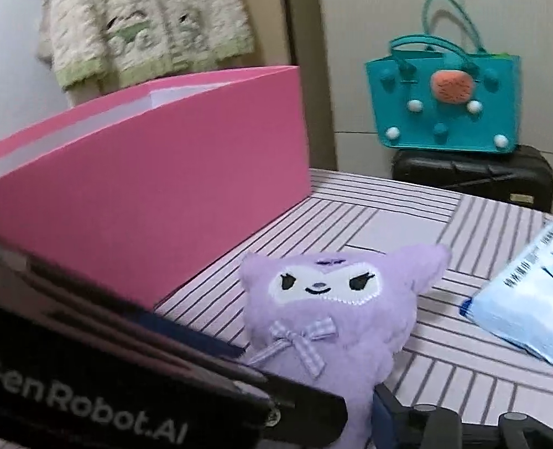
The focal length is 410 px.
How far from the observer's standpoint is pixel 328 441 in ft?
0.361

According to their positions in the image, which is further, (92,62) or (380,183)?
(92,62)

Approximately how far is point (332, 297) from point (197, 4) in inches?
44.86

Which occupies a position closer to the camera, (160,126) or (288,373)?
(288,373)

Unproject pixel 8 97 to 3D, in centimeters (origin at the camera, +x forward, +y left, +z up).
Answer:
(122.4, 97.3, 51.0)

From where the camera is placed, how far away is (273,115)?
0.296 m

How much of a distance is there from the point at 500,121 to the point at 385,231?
0.606 m

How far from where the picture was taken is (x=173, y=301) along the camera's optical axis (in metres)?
0.245

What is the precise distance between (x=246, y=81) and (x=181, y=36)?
2.925 feet

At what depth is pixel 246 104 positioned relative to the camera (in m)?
0.271

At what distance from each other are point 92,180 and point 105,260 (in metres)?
0.044

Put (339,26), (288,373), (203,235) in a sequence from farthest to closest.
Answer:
(339,26)
(203,235)
(288,373)

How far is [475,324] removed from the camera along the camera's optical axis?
189 mm

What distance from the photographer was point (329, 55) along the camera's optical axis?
1021 millimetres

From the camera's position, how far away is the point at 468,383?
6.16 inches

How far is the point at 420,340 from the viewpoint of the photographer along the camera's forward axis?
0.185 metres

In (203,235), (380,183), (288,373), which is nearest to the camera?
(288,373)

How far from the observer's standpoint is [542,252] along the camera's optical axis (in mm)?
214

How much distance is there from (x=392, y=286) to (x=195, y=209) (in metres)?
0.142

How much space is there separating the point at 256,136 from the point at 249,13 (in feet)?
3.537

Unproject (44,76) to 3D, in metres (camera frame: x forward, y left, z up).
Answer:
(1.323, 0.878, 0.602)

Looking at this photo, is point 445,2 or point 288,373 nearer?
point 288,373

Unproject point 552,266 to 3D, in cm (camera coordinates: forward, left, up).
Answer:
(20.0, -16.0, -1.8)
